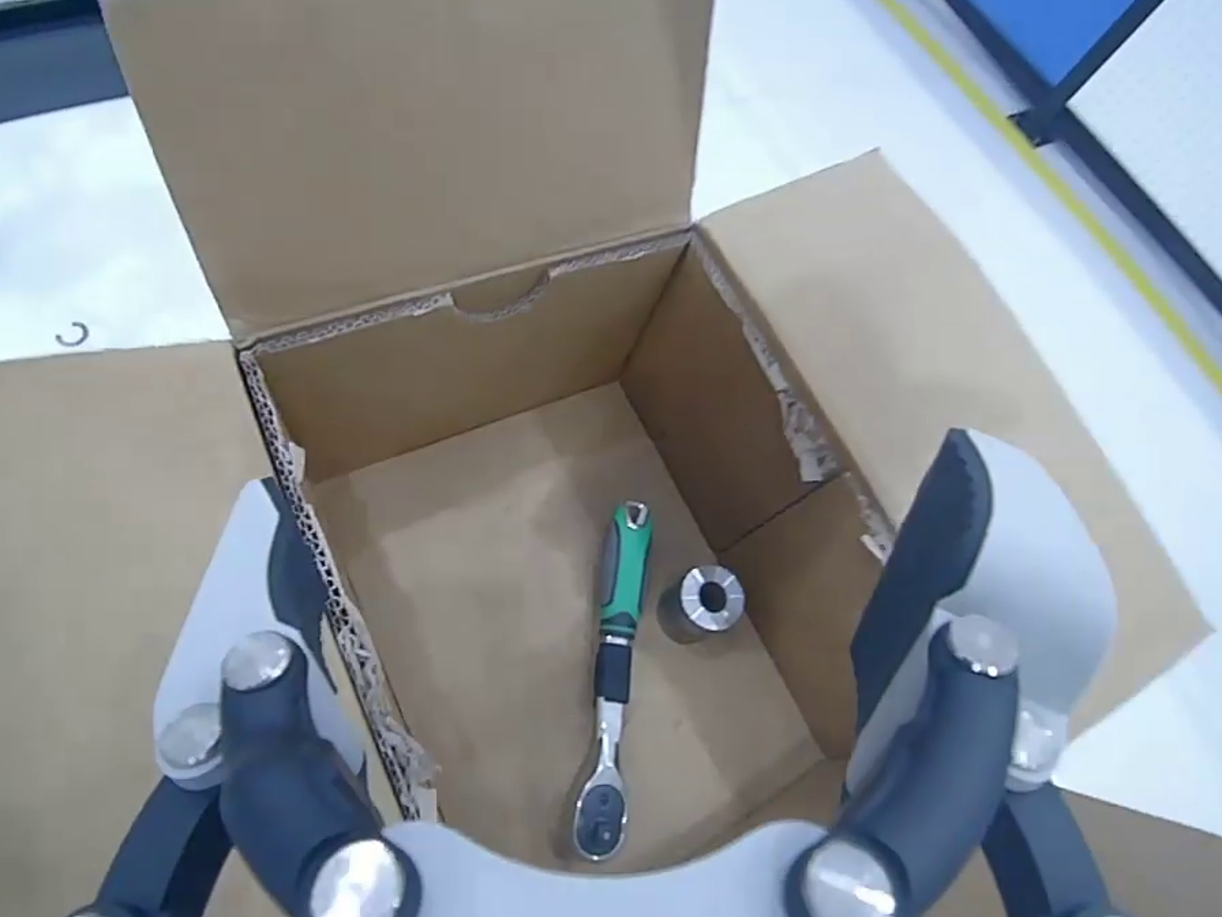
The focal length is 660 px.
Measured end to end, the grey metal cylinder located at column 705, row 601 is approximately 5.4cm.
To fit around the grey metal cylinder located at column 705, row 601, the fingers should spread 3.7cm.
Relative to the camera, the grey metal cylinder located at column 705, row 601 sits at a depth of 39.1cm.
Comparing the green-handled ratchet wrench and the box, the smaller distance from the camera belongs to the box.
